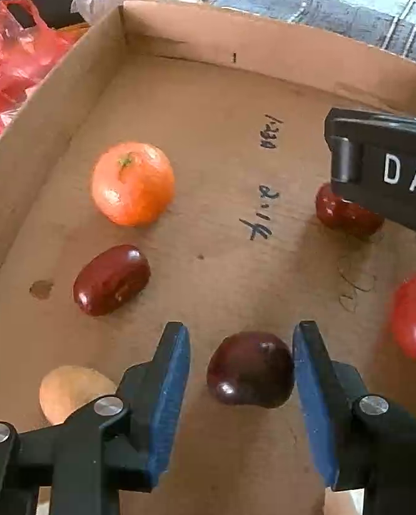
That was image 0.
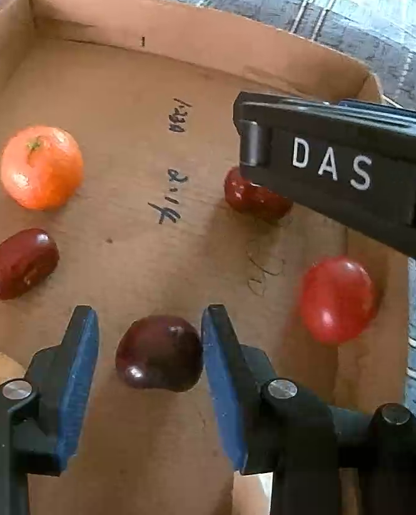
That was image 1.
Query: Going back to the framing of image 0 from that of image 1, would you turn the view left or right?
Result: left
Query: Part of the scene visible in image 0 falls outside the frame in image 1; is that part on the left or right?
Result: left
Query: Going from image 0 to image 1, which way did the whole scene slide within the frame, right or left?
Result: left
